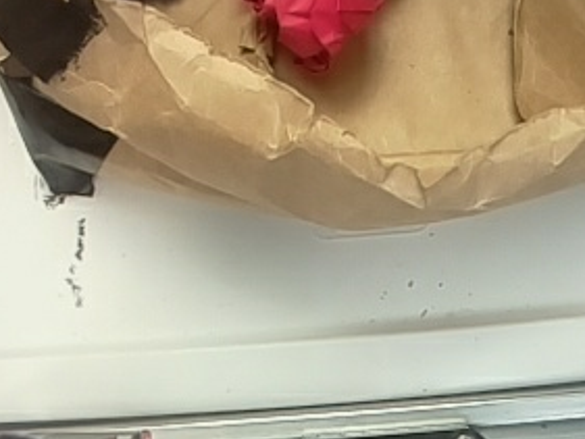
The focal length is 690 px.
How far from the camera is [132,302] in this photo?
28.7 centimetres

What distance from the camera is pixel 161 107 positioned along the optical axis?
0.582ft

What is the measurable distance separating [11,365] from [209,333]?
0.280ft

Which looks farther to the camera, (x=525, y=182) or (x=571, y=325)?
(x=571, y=325)

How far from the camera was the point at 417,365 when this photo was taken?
0.279m

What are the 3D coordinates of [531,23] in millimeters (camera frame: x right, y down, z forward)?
(100, -82, 285)

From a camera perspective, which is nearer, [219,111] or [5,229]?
[219,111]

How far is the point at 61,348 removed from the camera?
0.943ft

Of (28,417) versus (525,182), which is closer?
(525,182)

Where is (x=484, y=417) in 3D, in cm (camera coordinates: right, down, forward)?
(7.8, 8.0, 27.5)

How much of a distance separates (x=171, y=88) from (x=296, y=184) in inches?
1.59

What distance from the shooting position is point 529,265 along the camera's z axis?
0.918 feet

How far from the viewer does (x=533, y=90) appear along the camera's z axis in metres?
0.282

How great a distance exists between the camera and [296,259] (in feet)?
0.936

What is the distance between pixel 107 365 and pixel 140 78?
0.489 feet

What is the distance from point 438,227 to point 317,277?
5.4cm

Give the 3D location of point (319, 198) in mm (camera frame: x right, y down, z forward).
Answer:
(7, -6, 186)

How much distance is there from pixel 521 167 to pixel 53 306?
20.2 centimetres

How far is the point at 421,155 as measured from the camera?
11.13 inches

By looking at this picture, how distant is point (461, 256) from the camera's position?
28.2cm

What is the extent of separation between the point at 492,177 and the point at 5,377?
219 millimetres
